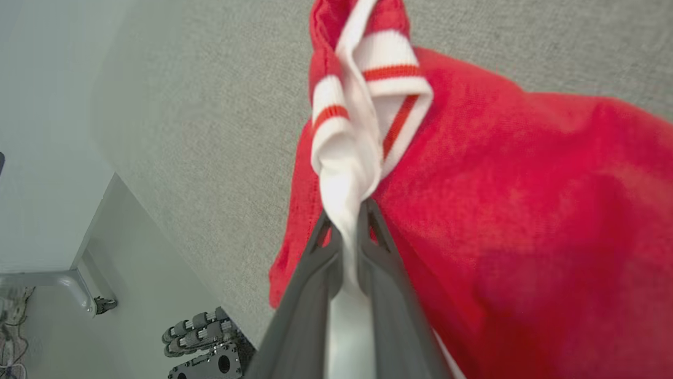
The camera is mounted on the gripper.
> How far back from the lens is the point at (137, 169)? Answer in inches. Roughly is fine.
Its depth is about 12 in.
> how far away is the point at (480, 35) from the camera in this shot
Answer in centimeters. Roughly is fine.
Depth: 15 cm.
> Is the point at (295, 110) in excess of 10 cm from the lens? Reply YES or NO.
YES.
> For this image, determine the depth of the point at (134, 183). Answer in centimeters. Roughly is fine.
The camera is 31 cm from the point at (134, 183).
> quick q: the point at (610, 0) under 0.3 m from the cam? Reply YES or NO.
YES.
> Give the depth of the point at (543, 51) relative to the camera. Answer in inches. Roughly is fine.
The depth is 5 in.
